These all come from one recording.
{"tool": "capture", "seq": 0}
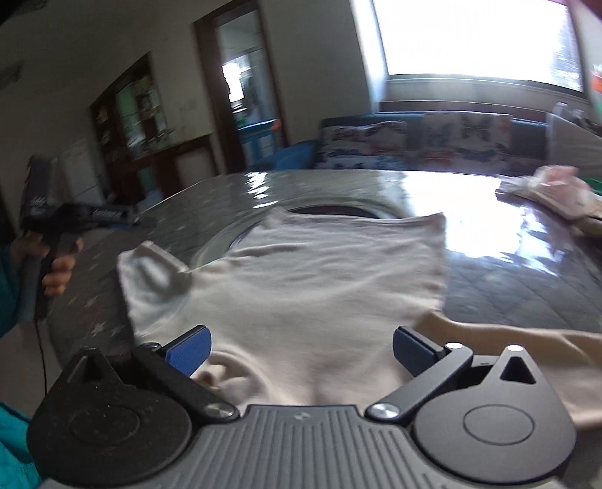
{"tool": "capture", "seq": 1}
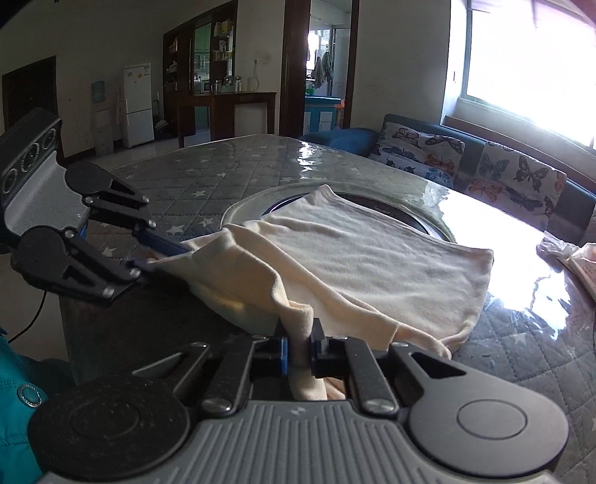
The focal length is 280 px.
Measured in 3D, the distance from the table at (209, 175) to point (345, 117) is 206 cm.
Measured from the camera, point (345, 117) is 218 cm away.
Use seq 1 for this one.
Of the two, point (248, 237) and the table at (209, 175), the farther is the table at (209, 175).
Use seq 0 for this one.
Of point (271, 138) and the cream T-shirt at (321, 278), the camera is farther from point (271, 138).
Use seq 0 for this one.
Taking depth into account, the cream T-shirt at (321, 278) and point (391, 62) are 280 cm apart.
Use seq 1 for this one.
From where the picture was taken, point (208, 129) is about 434 cm away.
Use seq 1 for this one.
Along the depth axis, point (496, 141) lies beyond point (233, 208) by 121 cm.
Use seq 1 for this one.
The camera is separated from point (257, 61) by 251 cm.
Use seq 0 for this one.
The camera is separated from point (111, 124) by 370 cm.
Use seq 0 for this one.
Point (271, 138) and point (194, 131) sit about 128 cm from each other.
